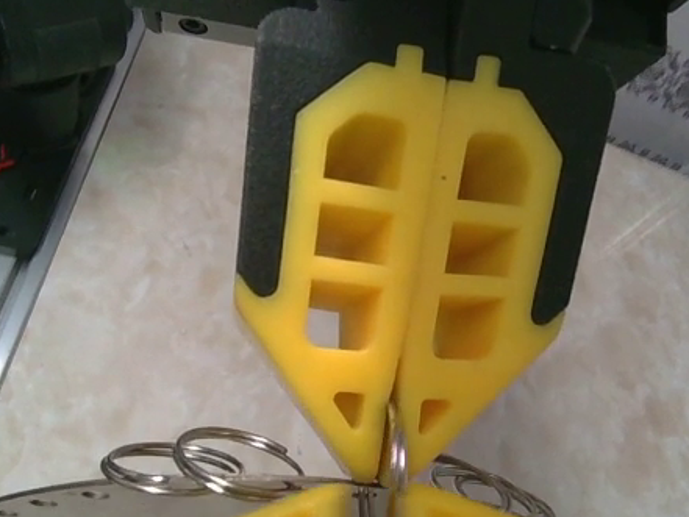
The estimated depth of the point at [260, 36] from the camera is 8.3 cm.
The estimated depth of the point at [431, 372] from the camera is 9.3 cm.
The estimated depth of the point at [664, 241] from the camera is 67.2 cm.
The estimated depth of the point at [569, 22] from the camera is 8.8 cm.
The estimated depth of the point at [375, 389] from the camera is 9.2 cm.
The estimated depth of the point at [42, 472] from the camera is 32.9 cm.
